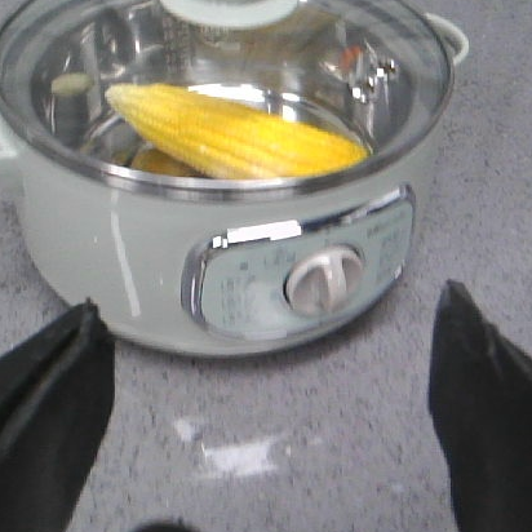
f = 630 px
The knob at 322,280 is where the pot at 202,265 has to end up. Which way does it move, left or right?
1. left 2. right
2
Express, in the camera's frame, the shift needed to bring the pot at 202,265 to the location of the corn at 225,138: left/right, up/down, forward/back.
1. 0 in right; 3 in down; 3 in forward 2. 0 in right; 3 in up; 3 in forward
2
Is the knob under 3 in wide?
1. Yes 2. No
1
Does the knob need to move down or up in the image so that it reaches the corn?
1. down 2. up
2
